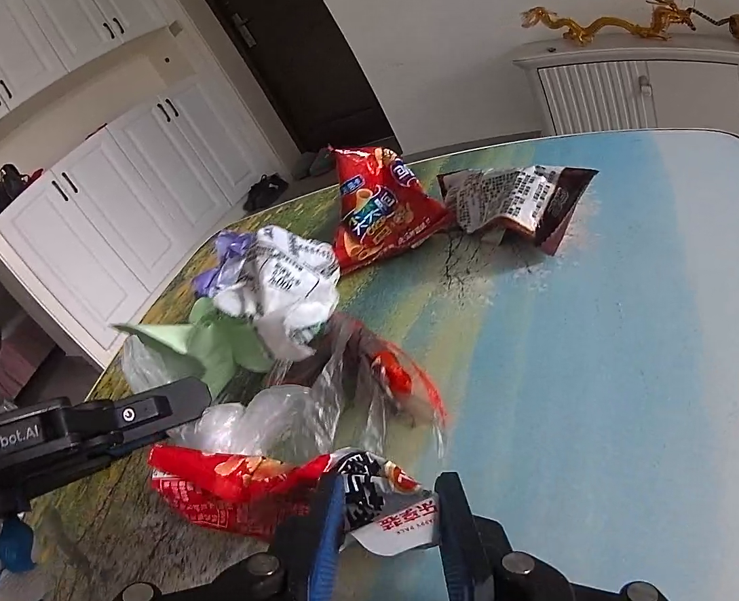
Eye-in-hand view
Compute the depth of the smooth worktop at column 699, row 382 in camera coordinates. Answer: about 110mm
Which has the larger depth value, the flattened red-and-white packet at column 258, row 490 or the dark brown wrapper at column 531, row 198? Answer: the dark brown wrapper
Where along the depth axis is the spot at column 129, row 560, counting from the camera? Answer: about 166mm
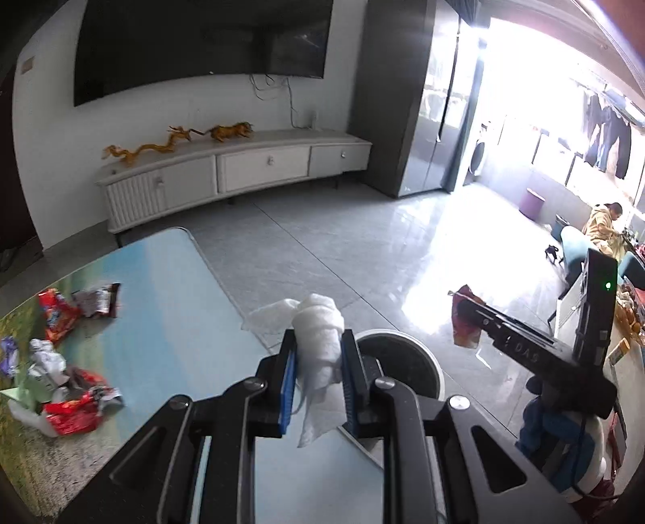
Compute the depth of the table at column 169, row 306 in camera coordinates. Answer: about 277mm
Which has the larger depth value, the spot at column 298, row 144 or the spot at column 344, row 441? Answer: the spot at column 298, row 144
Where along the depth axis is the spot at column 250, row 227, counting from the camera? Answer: about 1283mm
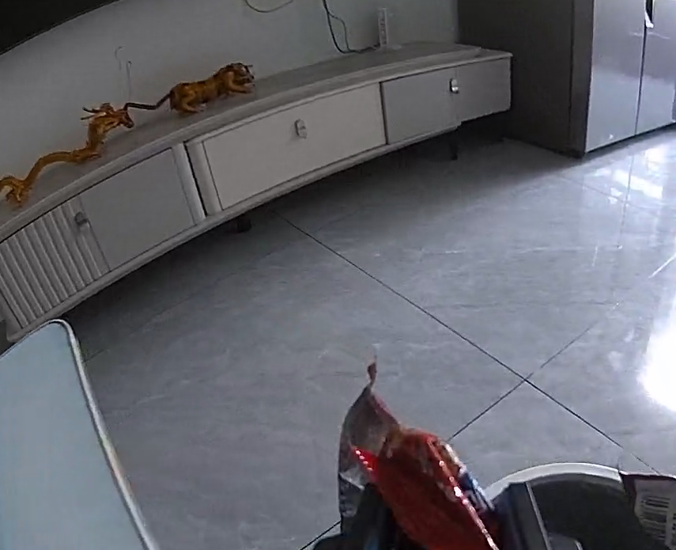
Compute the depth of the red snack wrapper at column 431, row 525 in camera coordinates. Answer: about 89mm
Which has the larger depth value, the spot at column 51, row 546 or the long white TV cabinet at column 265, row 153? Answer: the long white TV cabinet at column 265, row 153
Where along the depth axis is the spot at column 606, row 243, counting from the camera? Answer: about 1149mm
